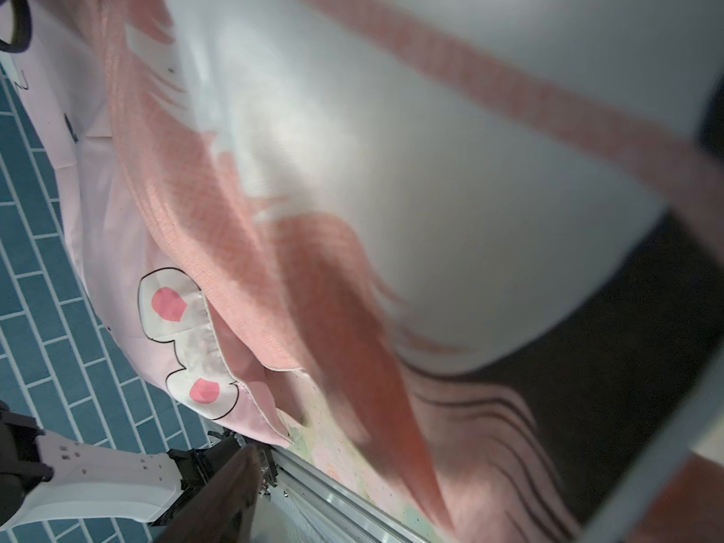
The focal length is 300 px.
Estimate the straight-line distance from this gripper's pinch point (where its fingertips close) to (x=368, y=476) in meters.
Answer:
0.233

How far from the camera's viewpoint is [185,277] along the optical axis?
284mm

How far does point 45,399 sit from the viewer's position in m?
0.588

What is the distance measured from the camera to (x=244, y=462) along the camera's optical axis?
0.309ft

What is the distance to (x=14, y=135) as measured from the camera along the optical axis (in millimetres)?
601

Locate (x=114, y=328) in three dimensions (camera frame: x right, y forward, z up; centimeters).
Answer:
(-26.7, 33.3, -5.8)

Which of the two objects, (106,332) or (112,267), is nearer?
(112,267)

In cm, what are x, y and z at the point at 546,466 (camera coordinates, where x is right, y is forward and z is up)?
(5.0, 8.1, -4.9)

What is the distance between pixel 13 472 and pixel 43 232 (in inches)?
19.68

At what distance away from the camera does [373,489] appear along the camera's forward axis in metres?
0.287

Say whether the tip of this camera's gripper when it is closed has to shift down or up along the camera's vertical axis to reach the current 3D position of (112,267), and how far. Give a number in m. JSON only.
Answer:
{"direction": "up", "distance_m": 0.056}

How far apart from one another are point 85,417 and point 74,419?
17mm

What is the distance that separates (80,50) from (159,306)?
194 millimetres

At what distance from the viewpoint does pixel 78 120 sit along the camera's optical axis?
0.292m

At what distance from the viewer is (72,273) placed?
0.631 meters

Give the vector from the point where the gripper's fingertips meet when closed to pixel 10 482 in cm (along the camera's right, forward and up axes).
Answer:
(-32.7, 19.1, -12.8)

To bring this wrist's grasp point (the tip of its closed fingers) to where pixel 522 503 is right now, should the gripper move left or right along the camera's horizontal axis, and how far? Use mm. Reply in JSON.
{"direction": "right", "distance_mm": 43}

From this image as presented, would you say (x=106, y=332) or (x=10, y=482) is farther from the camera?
(x=106, y=332)

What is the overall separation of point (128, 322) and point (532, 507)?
35.9 centimetres

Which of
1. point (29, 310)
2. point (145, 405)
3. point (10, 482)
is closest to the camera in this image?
point (10, 482)

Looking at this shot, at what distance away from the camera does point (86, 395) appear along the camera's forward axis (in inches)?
24.68

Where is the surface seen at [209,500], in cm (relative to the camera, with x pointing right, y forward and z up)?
(-3.8, 7.6, -5.3)

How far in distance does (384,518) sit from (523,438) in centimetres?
26.5

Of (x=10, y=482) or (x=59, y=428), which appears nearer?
(x=10, y=482)

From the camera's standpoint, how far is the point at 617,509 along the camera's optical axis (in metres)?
0.077

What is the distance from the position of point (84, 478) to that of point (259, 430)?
0.215 m

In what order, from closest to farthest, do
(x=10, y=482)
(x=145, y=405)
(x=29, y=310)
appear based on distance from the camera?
(x=10, y=482) < (x=29, y=310) < (x=145, y=405)
